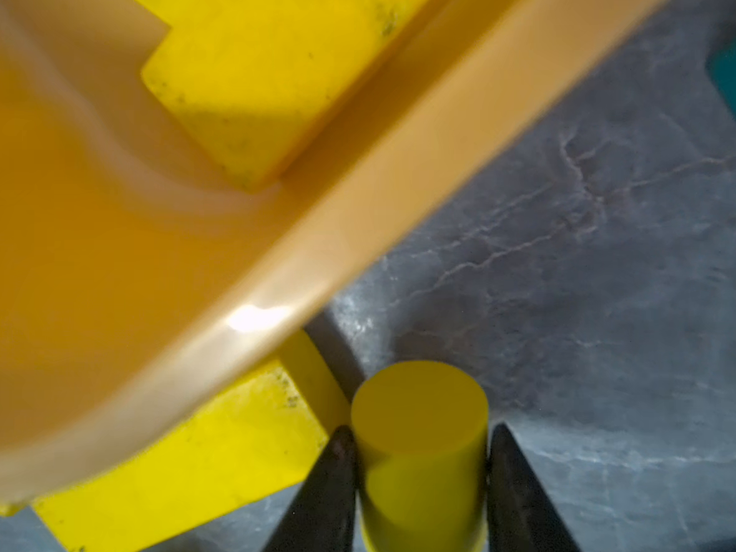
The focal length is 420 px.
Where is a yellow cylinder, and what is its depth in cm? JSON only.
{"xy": [444, 441], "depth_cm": 8.1}
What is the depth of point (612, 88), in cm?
8.8
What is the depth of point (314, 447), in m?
0.100
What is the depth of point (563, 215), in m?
0.096
